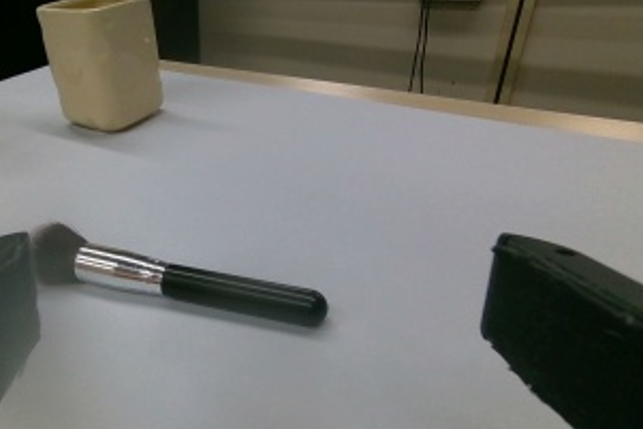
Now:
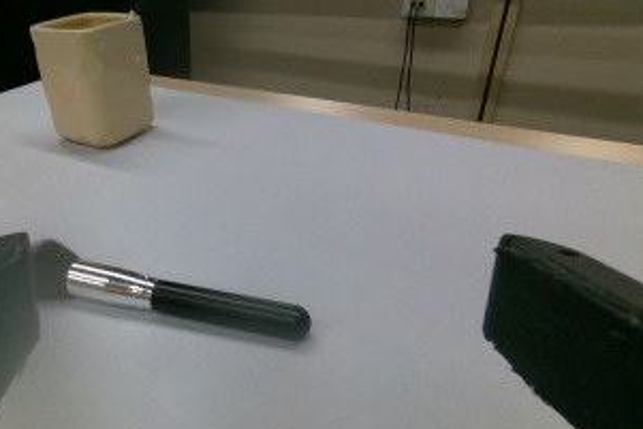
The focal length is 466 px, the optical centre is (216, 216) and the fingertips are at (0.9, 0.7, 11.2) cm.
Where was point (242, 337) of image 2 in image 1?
[256, 323]
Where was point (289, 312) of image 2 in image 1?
[305, 297]
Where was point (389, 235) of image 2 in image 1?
[405, 219]
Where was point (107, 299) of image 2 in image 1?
[117, 284]
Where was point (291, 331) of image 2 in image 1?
[307, 317]
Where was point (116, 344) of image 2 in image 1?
[126, 331]
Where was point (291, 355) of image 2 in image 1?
[306, 342]
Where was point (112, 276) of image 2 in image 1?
[121, 260]
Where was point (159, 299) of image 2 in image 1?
[170, 284]
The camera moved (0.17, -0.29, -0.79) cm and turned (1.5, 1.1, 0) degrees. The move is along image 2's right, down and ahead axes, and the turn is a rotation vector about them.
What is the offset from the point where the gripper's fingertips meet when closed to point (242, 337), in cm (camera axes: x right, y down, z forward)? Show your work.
Same point in image 1: (256, 323)
Lens distortion: small
With the camera's turn undone = (256, 323) rotated by (-1.5, -1.1, 0) degrees = (247, 336)
Disparity in x = 247 - 242 = 5 px, too small to triangulate
Depth by eye ≈ 22.8 cm
Right of the camera = (x - centre x) · depth / focal length = (242 - 216) · 22.8 / 466 = 1.3 cm
Down from the camera = (y - centre y) · depth / focal length = (337 - 216) · 22.8 / 466 = 5.9 cm
Offset = (right, down, depth) - fingertips = (1.3, 5.9, 22.8) - (0.9, 0.7, 11.2) = (0.4, 5.2, 11.6) cm
Between the fingers? no
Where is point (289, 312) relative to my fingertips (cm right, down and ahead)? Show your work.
Same point in image 1: (305, 297)
Lens distortion: small
With the camera's turn undone = (305, 297) rotated by (-1.5, -1.1, 0) degrees = (296, 309)
Disparity in x = 296 - 289 = 7 px, too small to triangulate
Depth by eye ≈ 22.0 cm
Right of the camera = (x - centre x) · depth / focal length = (289 - 216) · 22.0 / 466 = 3.4 cm
Down from the camera = (y - centre y) · depth / focal length = (312 - 216) · 22.0 / 466 = 4.5 cm
Offset = (right, down, depth) - fingertips = (3.4, 4.5, 22.0) - (0.9, 0.7, 11.2) = (2.5, 3.8, 10.8) cm
Between the fingers? no
